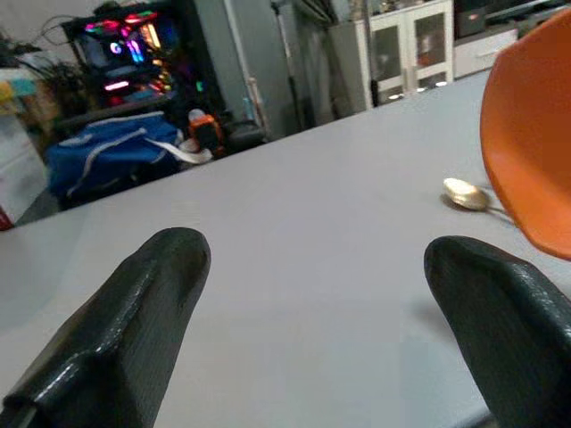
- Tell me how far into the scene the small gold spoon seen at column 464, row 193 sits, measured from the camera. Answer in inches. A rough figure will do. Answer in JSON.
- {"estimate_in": 16}
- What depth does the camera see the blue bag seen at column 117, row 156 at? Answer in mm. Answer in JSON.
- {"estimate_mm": 813}
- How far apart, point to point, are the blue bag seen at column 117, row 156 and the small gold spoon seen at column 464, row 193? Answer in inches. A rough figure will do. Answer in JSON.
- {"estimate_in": 28}
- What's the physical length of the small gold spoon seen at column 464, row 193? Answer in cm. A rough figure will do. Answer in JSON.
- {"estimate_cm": 6}
